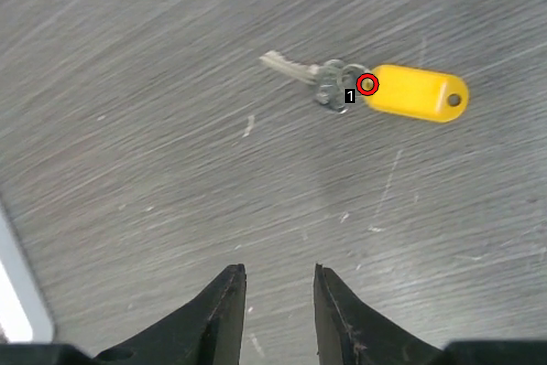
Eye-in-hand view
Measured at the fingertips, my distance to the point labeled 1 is 4.4 inches.
